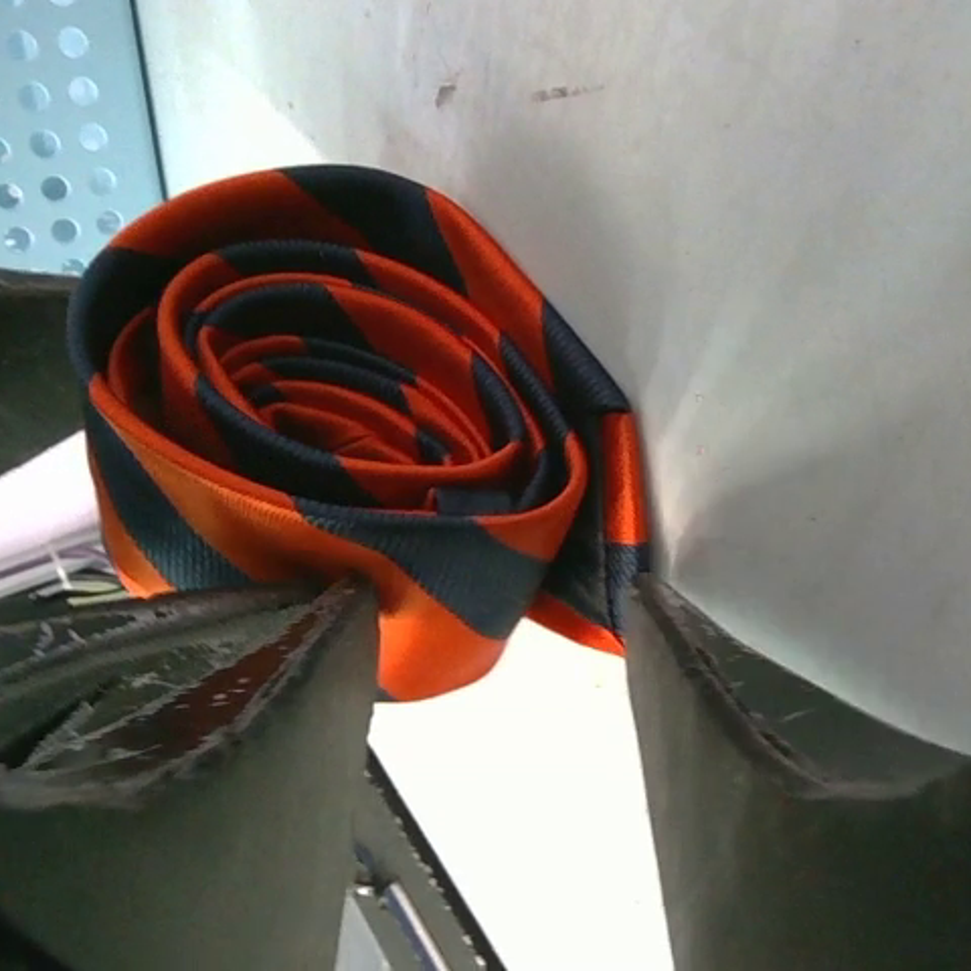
[request] I'm about to grab the fabric. How wide is it?
[reply] about 8.4cm
